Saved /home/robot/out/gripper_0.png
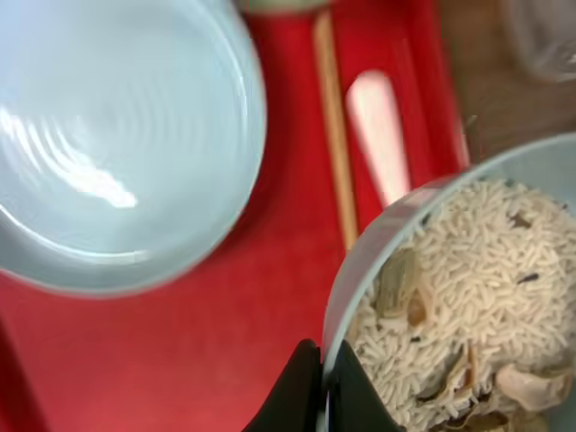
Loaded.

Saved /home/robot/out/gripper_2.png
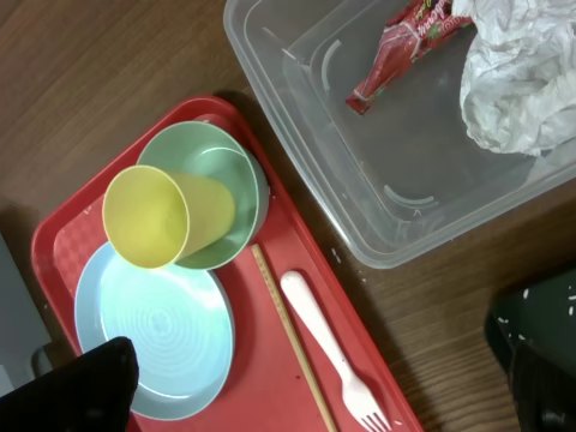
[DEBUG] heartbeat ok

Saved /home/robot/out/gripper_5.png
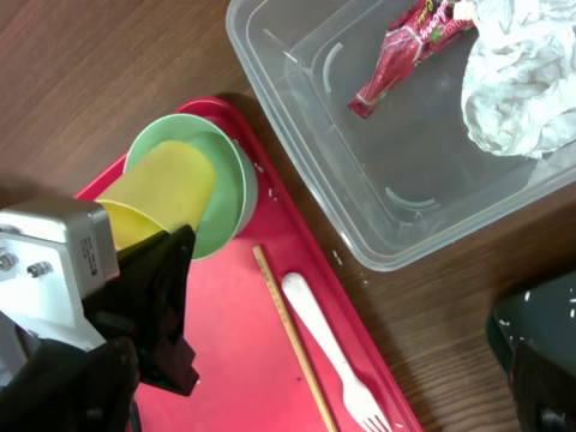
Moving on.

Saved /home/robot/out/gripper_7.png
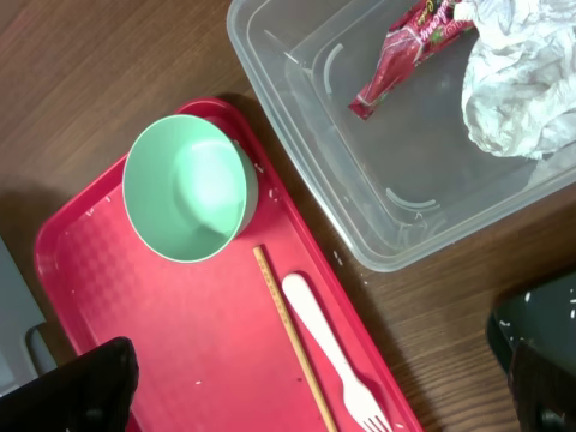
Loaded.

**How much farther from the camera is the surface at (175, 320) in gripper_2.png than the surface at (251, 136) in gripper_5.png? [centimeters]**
5.3 cm.

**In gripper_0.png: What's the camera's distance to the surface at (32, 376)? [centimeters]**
~26.1 cm.

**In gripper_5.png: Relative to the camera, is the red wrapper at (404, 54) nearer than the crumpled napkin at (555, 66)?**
No.

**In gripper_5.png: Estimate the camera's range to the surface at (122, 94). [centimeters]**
~39.8 cm.

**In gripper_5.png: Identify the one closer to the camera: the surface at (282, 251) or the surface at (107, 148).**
The surface at (282, 251).

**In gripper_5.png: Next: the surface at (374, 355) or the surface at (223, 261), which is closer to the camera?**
The surface at (374, 355).

